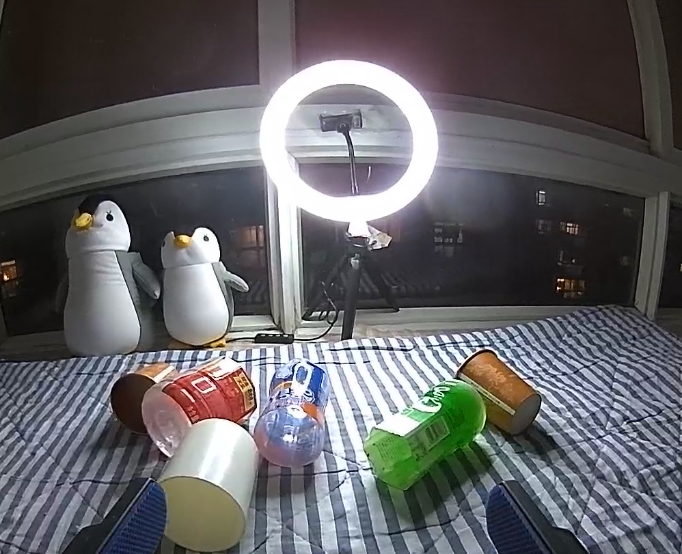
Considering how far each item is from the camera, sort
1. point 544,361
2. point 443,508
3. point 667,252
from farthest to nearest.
point 667,252
point 544,361
point 443,508

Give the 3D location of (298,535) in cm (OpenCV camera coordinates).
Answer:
(-3.2, 19.6, 27.7)

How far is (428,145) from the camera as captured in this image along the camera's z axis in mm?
597

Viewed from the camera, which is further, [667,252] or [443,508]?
[667,252]

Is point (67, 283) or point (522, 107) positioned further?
point (522, 107)

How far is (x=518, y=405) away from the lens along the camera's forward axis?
0.39m

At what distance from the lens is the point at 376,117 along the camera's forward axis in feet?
2.30

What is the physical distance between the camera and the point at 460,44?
0.74m

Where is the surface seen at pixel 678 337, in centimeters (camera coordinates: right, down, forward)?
(62.1, 7.1, 58.9)

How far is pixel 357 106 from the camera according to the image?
27.25 inches

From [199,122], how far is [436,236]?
1.635ft

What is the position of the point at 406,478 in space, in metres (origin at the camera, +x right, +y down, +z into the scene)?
(0.057, 0.166, 0.321)

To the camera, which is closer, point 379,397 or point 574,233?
point 379,397

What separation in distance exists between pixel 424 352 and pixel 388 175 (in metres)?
0.32

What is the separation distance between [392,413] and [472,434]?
11.3 centimetres

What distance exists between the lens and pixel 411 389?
20.67 inches

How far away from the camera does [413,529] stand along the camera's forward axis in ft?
0.93

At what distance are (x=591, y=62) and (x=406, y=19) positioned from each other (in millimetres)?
451

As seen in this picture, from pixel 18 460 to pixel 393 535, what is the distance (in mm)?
421

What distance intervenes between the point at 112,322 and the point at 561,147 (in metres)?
0.91

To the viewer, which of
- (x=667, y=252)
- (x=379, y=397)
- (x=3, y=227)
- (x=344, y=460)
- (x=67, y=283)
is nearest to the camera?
(x=344, y=460)

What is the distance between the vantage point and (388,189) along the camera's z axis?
65.1cm

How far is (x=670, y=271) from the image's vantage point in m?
0.91
